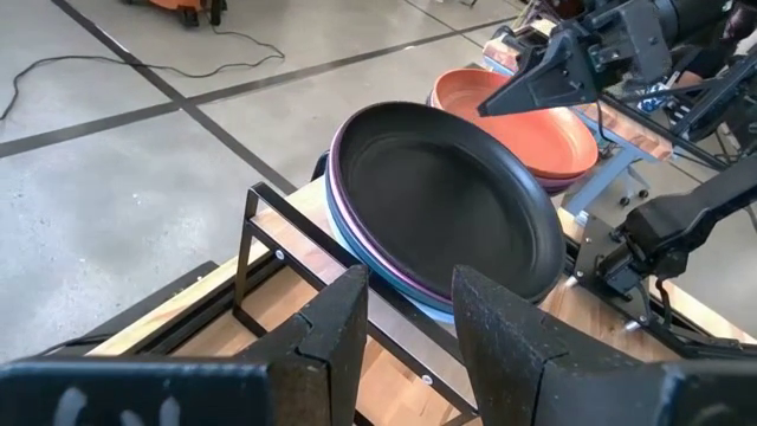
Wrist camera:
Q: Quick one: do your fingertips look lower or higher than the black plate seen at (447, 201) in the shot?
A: lower
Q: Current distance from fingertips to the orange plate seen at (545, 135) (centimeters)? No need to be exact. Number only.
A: 40
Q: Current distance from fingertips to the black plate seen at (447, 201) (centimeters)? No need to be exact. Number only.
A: 21
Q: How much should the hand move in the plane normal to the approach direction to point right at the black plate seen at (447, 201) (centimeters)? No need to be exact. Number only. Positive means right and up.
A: [4, -4]
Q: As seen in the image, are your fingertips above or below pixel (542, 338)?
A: above
